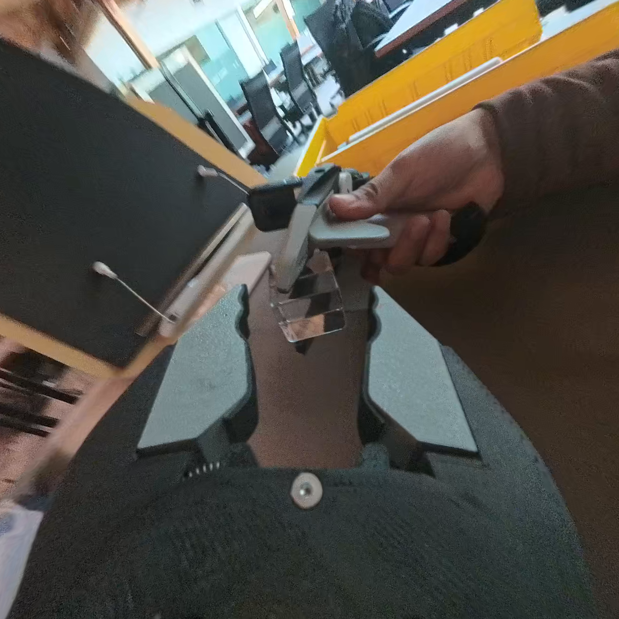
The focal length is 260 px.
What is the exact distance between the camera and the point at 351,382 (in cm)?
22.3

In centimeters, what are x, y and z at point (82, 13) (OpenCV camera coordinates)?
(-363.7, -473.5, 415.3)

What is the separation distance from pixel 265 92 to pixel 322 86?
3.012m

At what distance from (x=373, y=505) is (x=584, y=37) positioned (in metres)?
0.338

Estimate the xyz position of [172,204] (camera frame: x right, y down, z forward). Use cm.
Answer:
(-17.1, -13.1, 32.4)

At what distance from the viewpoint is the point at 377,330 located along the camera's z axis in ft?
0.323

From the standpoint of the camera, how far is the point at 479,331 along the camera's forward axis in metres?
0.195

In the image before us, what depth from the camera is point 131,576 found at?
0.132ft

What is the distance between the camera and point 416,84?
0.382 meters

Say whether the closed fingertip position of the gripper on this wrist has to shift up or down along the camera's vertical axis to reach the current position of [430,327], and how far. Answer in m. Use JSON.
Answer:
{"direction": "down", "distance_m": 0.029}

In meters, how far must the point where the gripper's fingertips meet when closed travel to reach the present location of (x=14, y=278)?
0.284

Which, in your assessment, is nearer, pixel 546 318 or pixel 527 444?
pixel 527 444

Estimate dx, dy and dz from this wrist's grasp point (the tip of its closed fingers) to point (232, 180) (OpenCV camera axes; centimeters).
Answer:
(-11.0, -17.1, 22.0)

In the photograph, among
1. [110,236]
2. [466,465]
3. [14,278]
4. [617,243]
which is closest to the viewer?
[466,465]

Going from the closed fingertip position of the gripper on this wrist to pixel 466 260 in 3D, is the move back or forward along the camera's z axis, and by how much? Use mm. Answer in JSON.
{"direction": "forward", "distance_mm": 85}

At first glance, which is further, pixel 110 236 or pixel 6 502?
pixel 110 236

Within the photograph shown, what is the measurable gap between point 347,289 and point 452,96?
0.667 ft

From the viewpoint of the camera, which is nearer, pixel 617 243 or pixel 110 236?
pixel 617 243

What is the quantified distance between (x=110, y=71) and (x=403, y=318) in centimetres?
756.1

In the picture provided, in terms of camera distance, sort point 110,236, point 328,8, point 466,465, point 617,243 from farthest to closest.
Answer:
point 328,8
point 110,236
point 617,243
point 466,465

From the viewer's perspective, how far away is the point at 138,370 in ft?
0.842

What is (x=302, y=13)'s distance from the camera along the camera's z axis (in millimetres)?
4897

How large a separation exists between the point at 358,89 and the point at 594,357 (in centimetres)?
213.8

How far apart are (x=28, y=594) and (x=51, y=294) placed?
29.2cm

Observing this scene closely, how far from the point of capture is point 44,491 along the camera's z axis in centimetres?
35.9

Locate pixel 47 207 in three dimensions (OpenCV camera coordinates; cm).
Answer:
(-27.1, -10.5, 26.9)

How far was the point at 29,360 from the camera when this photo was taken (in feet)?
8.038
